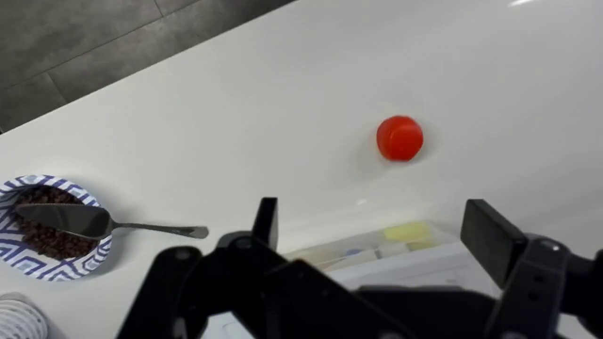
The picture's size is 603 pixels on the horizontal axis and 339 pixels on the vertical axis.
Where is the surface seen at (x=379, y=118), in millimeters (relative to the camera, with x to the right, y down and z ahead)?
(99, -68, 446)

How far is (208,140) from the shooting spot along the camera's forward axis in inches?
17.74

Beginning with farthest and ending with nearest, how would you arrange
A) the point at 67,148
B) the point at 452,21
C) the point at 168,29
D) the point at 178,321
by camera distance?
1. the point at 168,29
2. the point at 67,148
3. the point at 452,21
4. the point at 178,321

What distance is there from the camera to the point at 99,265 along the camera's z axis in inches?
19.87

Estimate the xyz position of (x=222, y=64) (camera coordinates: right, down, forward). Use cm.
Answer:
(-9.9, -13.0, 42.1)

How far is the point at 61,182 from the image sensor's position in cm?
42.4

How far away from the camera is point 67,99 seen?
1.19m

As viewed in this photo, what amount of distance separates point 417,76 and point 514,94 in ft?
0.43

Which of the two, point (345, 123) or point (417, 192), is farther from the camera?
point (417, 192)

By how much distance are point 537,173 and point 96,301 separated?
0.67m

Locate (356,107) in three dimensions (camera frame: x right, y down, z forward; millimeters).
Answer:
(68, -81, 441)

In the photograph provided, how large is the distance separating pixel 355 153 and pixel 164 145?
0.25 m

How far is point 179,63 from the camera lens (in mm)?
420

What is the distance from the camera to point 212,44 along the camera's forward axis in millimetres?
414

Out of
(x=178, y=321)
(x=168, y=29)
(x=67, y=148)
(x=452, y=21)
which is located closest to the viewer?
(x=178, y=321)

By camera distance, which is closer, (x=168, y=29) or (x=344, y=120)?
(x=344, y=120)

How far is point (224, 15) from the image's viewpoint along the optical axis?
1107 millimetres

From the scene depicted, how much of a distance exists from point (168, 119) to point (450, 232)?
419 mm

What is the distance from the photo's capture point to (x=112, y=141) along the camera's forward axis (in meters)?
0.45

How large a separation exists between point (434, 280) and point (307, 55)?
0.990 feet

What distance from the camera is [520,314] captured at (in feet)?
0.25

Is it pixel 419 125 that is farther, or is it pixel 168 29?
pixel 168 29

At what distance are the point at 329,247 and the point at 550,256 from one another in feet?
1.32
